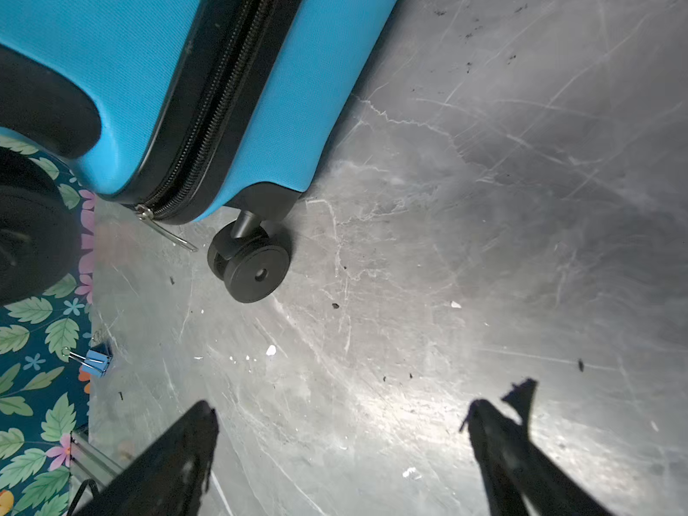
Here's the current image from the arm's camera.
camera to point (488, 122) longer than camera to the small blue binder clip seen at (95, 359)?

no

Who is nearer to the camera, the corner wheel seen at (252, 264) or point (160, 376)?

corner wheel seen at (252, 264)

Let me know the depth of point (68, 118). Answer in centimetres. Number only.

11.2

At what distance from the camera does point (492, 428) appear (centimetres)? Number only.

8.3

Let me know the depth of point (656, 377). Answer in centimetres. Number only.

14.0

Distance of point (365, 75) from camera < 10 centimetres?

no

